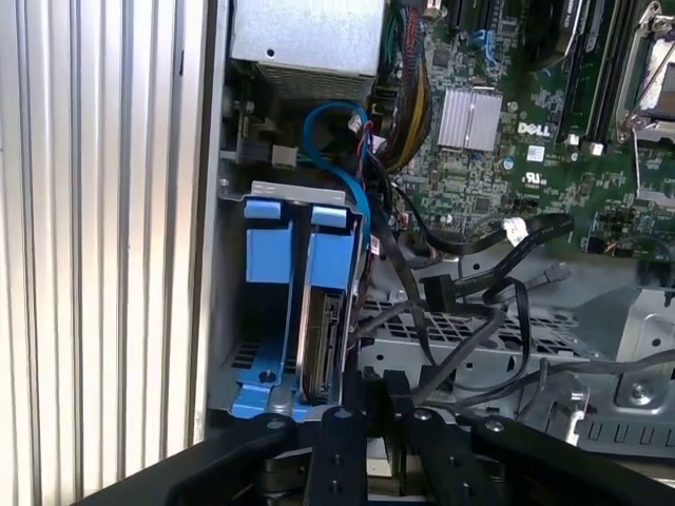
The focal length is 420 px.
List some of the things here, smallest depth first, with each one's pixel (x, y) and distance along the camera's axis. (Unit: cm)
- silver heat sink: [308, 50]; 17.5 cm
- black cable: [543, 371]; 23.2 cm
- black cable: [389, 245]; 23.8 cm
- blue cable: [359, 194]; 24.2 cm
- black cable: [593, 367]; 24.3 cm
- black cable: [383, 176]; 25.4 cm
- black cable: [522, 303]; 28.3 cm
- blue cable: [484, 39]; 29.5 cm
- green circuit board: [528, 172]; 33.0 cm
- corrugated metal panel: [100, 100]; 33.1 cm
- black cable: [551, 224]; 33.6 cm
- black cable: [415, 264]; 33.8 cm

